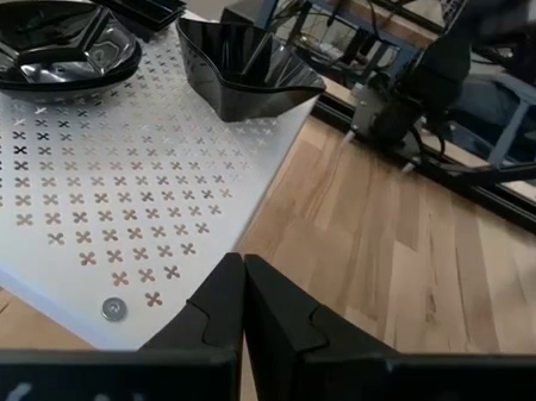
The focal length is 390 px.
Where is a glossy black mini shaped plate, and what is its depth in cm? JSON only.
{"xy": [231, 60], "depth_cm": 30.2}
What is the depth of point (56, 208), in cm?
17.2
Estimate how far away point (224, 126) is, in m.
0.261
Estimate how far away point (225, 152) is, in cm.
24.1
